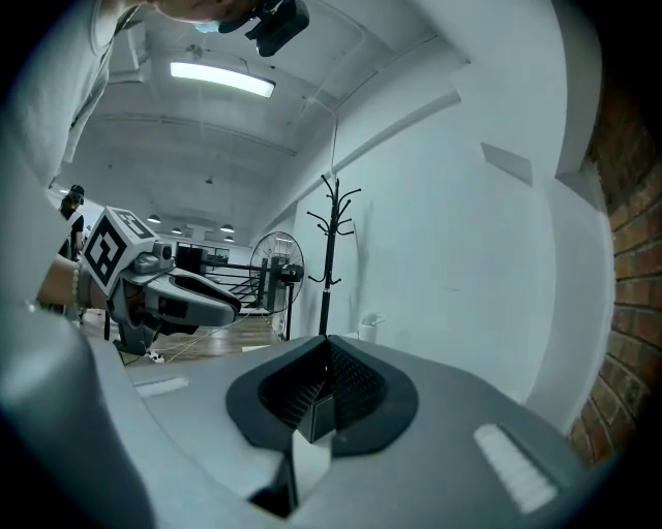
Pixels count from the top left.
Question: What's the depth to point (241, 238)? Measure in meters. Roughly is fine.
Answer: 5.07

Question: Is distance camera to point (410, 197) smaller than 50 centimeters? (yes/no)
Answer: no

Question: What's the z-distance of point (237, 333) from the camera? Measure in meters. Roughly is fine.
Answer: 2.09

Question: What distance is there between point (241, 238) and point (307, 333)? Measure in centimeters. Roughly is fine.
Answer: 482

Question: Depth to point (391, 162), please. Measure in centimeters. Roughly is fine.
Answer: 89

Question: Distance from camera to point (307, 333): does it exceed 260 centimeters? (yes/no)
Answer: no

